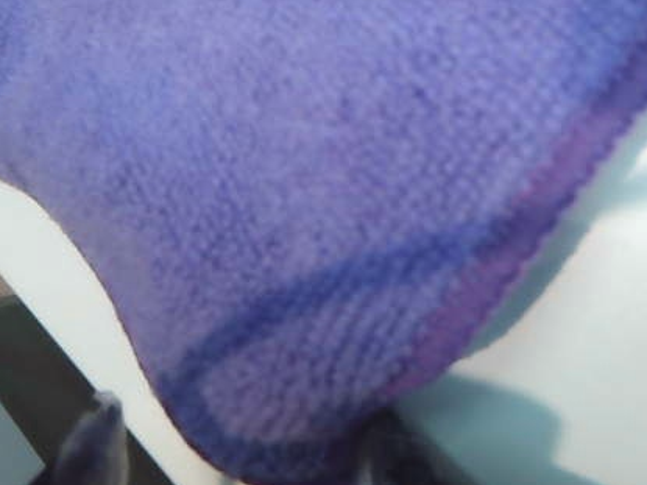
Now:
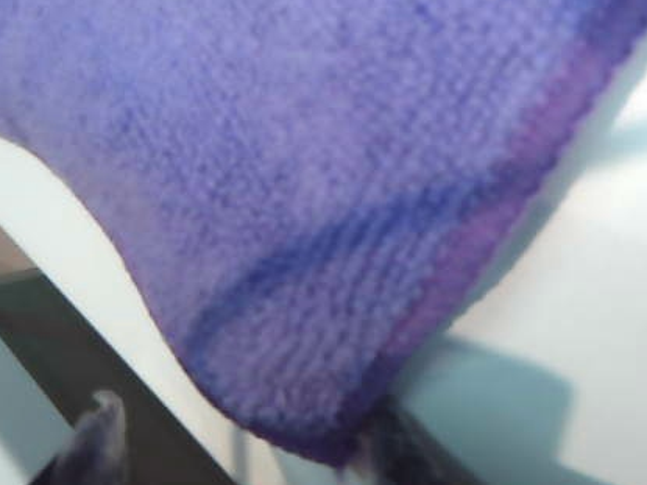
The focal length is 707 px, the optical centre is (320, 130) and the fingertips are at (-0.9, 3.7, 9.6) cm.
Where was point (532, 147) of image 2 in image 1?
[515, 234]
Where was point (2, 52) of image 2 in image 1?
[6, 97]
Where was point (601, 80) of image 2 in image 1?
[584, 173]
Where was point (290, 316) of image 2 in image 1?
[272, 382]
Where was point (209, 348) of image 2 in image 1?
[197, 406]
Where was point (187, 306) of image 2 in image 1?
[175, 363]
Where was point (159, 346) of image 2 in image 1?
[148, 399]
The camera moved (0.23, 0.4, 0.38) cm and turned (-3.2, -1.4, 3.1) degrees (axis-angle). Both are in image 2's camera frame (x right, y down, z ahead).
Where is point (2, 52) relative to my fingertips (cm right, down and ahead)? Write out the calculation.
In image 1: (6, 97)
Lens distortion: small
Without the rotation = (6, 97) rotated by (3.2, 1.4, -3.1) degrees = (23, 74)
Disparity in y = 74 − 52 = 22 px
Pixels from centre = 74 − 130 = -56 px
Depth = (focal length × move down − pixels from centre × move ahead) ÷ disparity = (707 × 0.4 − (-56) × 0.38) ÷ 22 = (282.8 − (-21.28)) ÷ 22 = 304.08 ÷ 22 = 13.8 cm
Right of the camera = (x − centre x) × depth ÷ focal length = (2 − 320) × 13.8 ÷ 707 = -6.2 cm
Down from the camera = (y − centre y) × depth ÷ focal length = (52 − 130) × 13.8 ÷ 707 = -1.5 cm
Offset = (right, down, depth) − fingertips = (-6.2, -1.5, 13.8) − (-0.9, 3.7, 9.6) = (-5.3, -5.2, 4.2) cm
Between the fingers? no
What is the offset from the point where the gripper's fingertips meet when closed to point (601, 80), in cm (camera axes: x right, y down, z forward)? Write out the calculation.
In image 1: (584, 173)
Lens distortion: small
Without the rotation = (584, 173) rotated by (3.2, 1.4, -3.1) degrees = (604, 119)
Disparity in y = 119 − 80 = 39 px
Pixels from centre = 119 − 130 = -11 px
Depth = (focal length × move down − pixels from centre × move ahead) ÷ disparity = (707 × 0.4 − (-11) × 0.38) ÷ 39 = (282.8 − (-4.18)) ÷ 39 = 286.98 ÷ 39 = 7.4 cm
Right of the camera = (x − centre x) × depth ÷ focal length = (601 − 320) × 7.4 ÷ 707 = 2.9 cm
Down from the camera = (y − centre y) × depth ÷ focal length = (80 − 130) × 7.4 ÷ 707 = -0.5 cm
Offset = (right, down, depth) − fingertips = (2.9, -0.5, 7.4) − (-0.9, 3.7, 9.6) = (3.8, -4.2, -2.2) cm
Between the fingers? no
